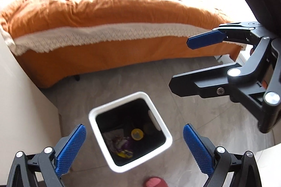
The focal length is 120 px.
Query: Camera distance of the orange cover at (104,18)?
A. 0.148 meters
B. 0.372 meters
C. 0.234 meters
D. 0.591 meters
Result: B. 0.372 meters
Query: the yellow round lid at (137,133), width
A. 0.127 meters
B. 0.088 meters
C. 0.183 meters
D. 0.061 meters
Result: D. 0.061 meters
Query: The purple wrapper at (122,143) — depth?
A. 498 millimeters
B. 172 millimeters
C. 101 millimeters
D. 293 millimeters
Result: A. 498 millimeters
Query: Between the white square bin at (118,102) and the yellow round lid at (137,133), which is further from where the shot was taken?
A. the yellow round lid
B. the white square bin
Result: A. the yellow round lid
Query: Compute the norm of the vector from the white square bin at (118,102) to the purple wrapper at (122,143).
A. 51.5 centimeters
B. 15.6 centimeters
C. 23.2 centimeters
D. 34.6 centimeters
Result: C. 23.2 centimeters
